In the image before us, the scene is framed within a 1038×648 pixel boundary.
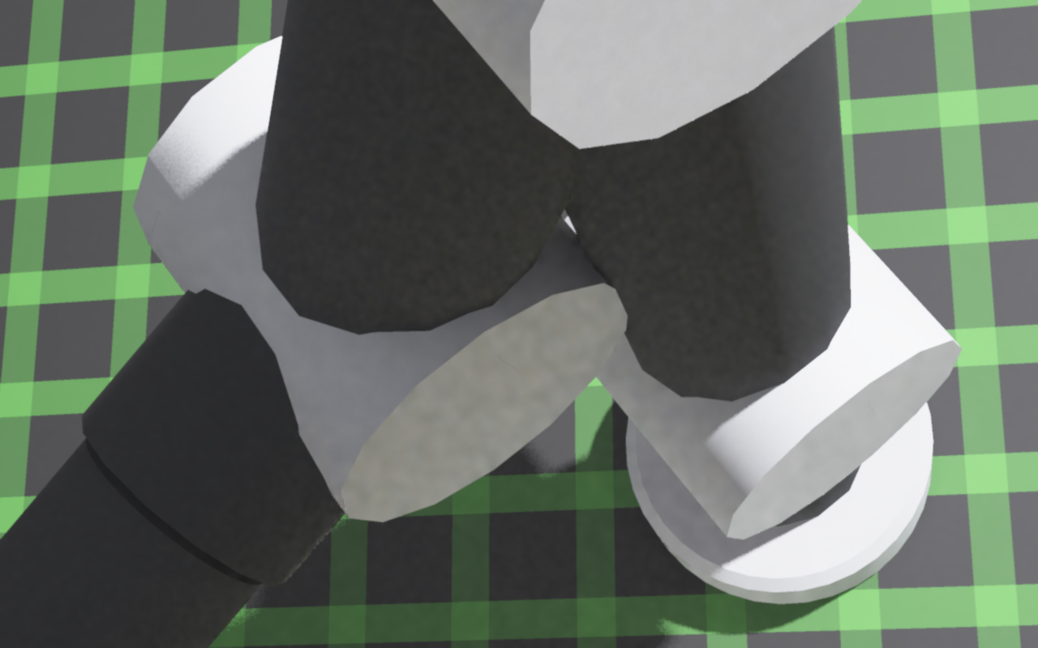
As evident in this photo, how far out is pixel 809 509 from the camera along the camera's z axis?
0.600m

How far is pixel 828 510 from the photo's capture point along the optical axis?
614mm

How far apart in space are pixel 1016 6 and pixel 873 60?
5.6cm

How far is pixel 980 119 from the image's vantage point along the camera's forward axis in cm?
67.9

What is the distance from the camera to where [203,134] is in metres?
0.401

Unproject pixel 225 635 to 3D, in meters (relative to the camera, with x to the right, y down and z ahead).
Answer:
(-0.108, 0.115, 0.680)

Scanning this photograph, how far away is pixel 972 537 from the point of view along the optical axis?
63.6 cm

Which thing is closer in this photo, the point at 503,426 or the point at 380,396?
the point at 380,396

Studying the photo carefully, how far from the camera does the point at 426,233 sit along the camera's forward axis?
0.329 meters

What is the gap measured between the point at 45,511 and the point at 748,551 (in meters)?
0.276

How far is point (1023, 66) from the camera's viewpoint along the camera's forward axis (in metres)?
0.682

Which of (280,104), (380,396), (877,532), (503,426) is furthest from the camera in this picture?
(877,532)

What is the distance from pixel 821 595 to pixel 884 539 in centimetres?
3.5

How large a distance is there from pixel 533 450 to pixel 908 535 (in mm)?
138

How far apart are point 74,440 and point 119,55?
16.3cm

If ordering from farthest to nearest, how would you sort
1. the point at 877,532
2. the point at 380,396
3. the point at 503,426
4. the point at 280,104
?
1. the point at 877,532
2. the point at 503,426
3. the point at 380,396
4. the point at 280,104

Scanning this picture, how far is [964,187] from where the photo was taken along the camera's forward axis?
2.207ft

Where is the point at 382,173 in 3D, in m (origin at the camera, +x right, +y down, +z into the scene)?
(-0.023, -0.025, 0.312)

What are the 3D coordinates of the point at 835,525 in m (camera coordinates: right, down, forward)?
(0.105, 0.067, 0.612)

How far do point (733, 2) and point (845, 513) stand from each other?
15.77 inches

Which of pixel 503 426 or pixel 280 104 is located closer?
pixel 280 104

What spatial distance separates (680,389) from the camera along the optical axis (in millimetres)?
459
